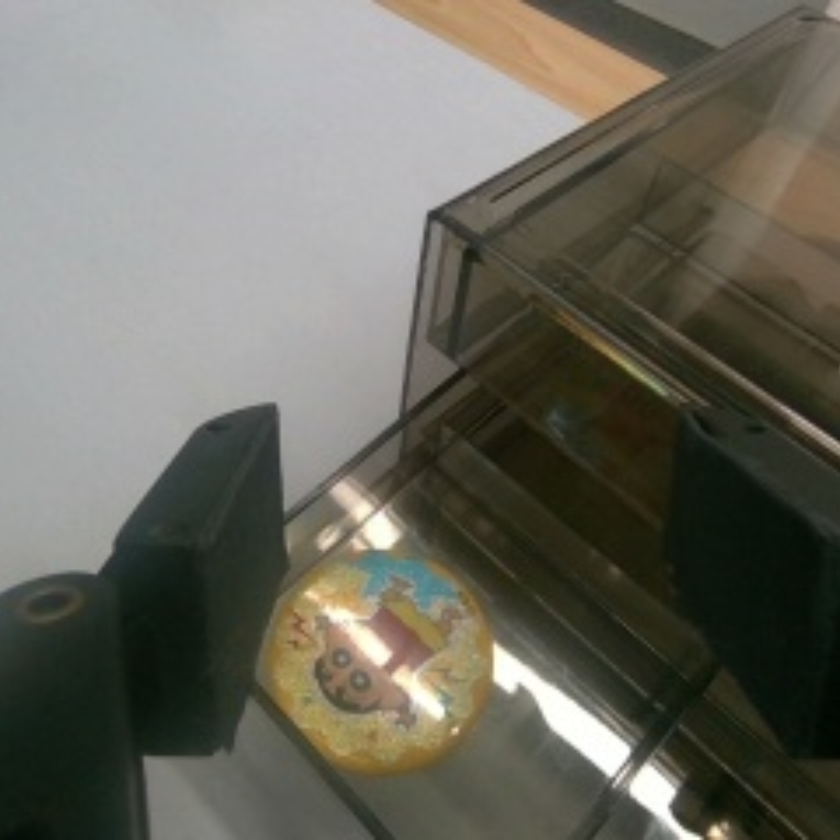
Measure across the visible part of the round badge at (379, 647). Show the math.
Actual size ≈ 4.1 cm
Edge pixels: (379, 554), (379, 771)
Apparent size = 771 − 554 = 217 px
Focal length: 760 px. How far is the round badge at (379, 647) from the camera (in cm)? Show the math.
Distance = focal length × actual size ÷ apparent size = 760 × 4.1 ÷ 217 = 14.4 cm
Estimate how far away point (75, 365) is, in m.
0.235
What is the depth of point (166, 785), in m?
0.167
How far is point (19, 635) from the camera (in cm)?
6.2
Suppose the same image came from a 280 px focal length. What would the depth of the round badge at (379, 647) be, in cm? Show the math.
Distance = focal length × actual size ÷ apparent size = 280 × 4.1 ÷ 217 = 5.3 cm
